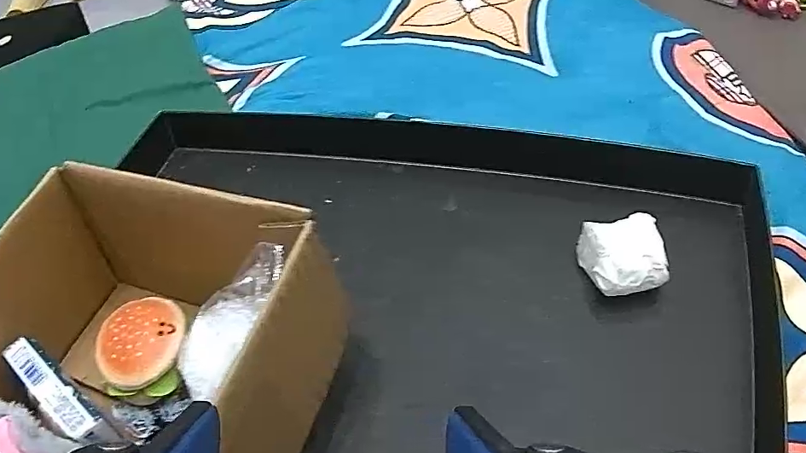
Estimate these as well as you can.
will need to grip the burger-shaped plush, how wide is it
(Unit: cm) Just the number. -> 5.3
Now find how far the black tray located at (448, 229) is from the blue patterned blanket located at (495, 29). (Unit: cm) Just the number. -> 24.5
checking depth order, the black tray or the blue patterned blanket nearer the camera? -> black tray
